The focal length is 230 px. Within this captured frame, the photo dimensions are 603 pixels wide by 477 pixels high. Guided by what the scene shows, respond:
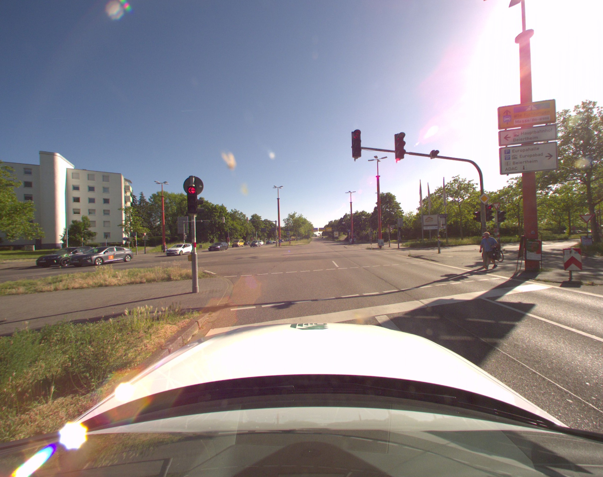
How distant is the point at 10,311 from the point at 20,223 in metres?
48.8

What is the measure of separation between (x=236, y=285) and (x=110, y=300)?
3393mm

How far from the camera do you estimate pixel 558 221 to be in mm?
71426

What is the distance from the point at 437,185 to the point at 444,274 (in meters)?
34.8

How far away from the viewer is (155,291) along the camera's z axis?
283 inches

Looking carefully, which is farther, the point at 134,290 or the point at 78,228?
the point at 78,228

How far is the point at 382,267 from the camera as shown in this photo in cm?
1198

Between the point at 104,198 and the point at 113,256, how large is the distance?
5063cm

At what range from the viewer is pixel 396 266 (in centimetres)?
1218

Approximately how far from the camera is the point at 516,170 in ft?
31.5

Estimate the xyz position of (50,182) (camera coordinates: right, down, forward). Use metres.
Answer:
(-54.08, -11.39, 47.77)

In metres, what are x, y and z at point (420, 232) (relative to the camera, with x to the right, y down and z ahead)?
(33.61, -1.40, 66.23)

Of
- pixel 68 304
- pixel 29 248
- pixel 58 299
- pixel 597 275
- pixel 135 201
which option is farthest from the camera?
pixel 135 201

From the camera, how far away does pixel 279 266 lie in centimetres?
1287

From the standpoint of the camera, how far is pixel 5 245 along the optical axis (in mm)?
47163

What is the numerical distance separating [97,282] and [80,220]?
63437mm

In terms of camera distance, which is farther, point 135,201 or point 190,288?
point 135,201

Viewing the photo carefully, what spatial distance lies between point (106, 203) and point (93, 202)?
6422 mm

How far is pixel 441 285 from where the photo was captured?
7.17 m

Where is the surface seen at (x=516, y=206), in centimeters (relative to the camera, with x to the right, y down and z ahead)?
(3779, -548, 4050)

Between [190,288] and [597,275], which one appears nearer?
[190,288]

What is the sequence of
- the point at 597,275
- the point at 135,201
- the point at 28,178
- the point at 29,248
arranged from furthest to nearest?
the point at 135,201 → the point at 28,178 → the point at 29,248 → the point at 597,275

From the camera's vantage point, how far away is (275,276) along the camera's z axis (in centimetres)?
965
